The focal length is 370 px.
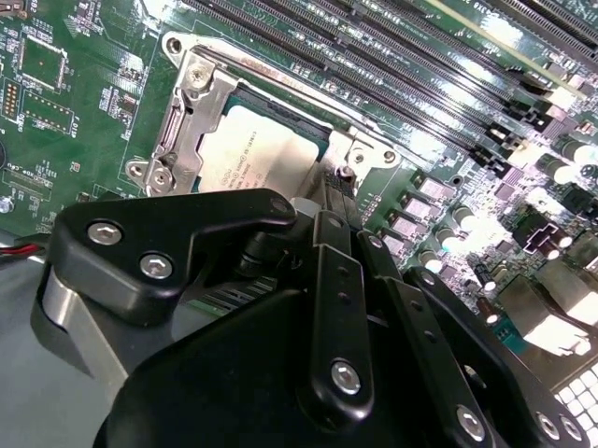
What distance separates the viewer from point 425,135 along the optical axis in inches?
5.83

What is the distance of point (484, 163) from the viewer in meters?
0.14

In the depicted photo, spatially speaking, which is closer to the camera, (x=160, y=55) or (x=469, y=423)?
(x=469, y=423)

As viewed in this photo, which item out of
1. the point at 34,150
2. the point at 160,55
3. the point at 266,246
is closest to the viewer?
the point at 266,246

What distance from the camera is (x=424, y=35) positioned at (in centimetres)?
13.0

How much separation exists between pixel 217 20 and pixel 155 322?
10.9 centimetres

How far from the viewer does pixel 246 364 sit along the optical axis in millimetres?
66

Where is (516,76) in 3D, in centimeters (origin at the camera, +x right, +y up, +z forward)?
(7.9, 5.3, 13.3)

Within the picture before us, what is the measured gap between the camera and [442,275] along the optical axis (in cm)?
18.1

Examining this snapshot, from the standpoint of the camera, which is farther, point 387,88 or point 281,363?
point 387,88

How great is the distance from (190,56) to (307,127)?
51 millimetres

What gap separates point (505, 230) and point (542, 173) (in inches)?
1.16

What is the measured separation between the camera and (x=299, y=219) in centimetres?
12.0

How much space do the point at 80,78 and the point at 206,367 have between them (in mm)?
135

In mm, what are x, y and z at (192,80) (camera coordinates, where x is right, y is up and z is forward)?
(-39, 53, 138)

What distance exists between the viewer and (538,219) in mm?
158

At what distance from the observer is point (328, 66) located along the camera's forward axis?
0.14 metres

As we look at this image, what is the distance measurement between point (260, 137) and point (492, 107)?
0.296 ft

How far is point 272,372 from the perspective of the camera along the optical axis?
0.07m

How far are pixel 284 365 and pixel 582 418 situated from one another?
0.16 meters

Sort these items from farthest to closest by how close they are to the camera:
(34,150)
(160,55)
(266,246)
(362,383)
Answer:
(34,150) > (160,55) > (266,246) > (362,383)

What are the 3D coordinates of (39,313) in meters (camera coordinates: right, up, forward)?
(-0.055, -0.020, 0.078)

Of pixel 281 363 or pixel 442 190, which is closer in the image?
pixel 281 363
